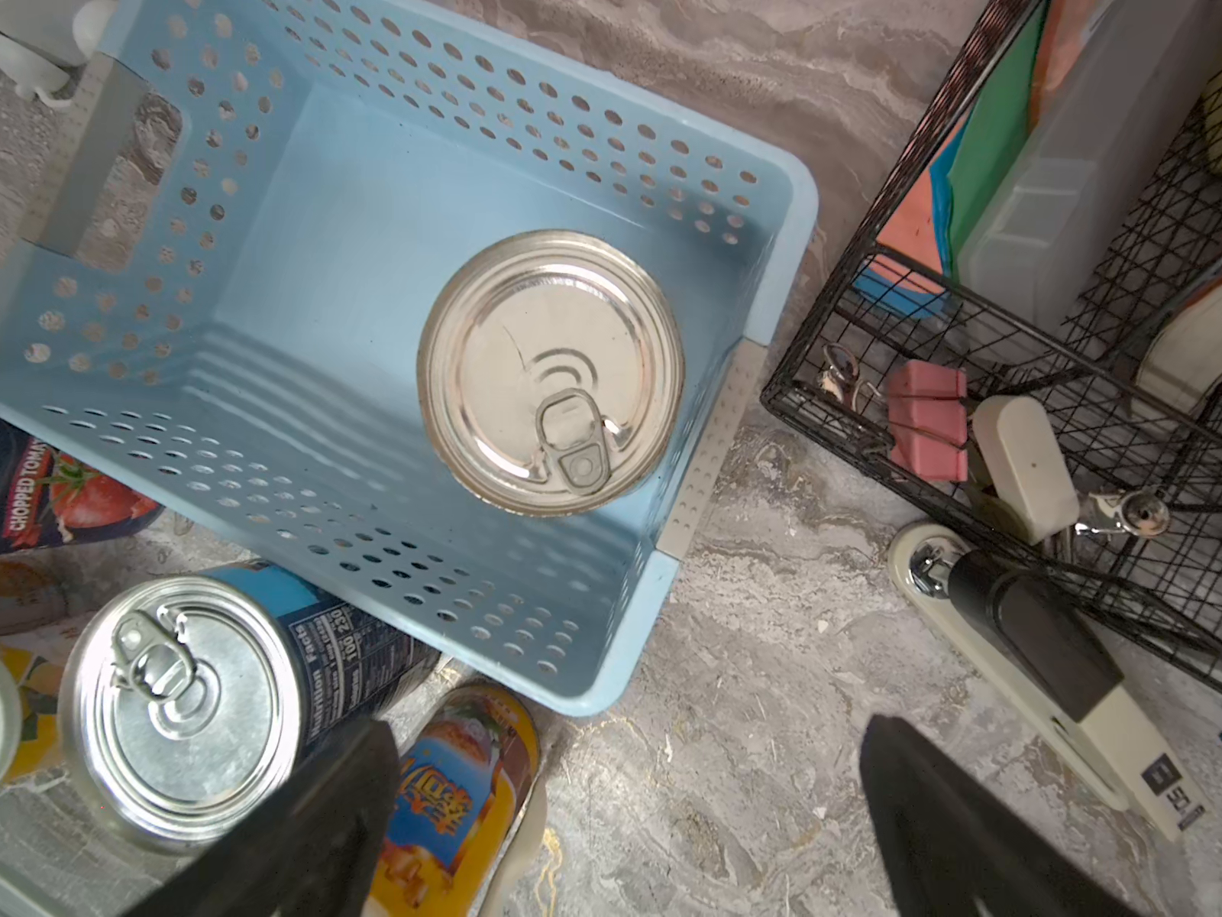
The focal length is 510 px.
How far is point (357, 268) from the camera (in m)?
0.291
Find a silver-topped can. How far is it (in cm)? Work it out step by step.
Location: (548, 348)
Opposite edges: (418, 372), (683, 372)
Apparent size = 683 - 418 = 265 px
Real size ≈ 8.7 cm
Distance from the camera = focal length × real size / apparent size = 510 × 8.7 / 265 = 16.7 cm
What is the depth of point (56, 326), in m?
0.224
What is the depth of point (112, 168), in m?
0.224
